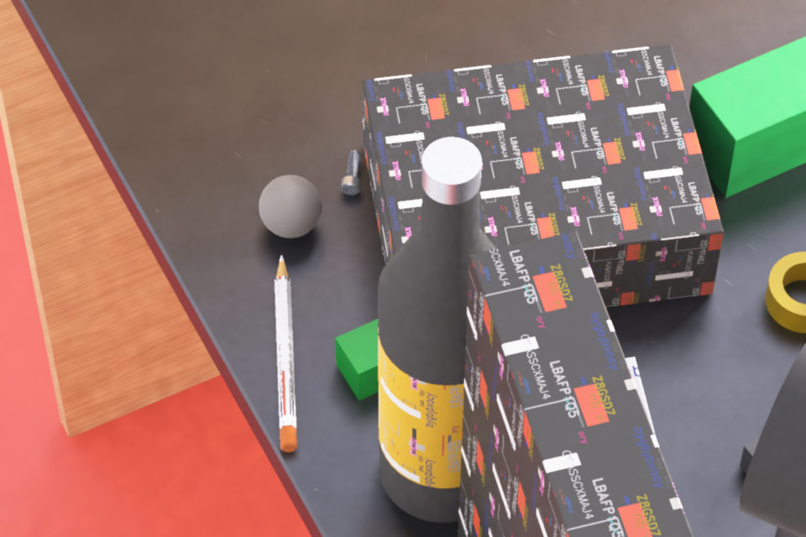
[request] Give me the depth of the pencil at 285,360.
[reply] Maybe 1.58 m.
[request] Give me the depth of the bolt at 352,175.
[reply] Maybe 1.66 m.
[request] Give me the depth of the bottle at 429,337.
[reply] Maybe 1.37 m.
[request] Give me the depth of the point at 718,84.
[reply] Maybe 1.64 m.
[request] Give me the depth of the point at 493,375.
[reply] Maybe 1.30 m.
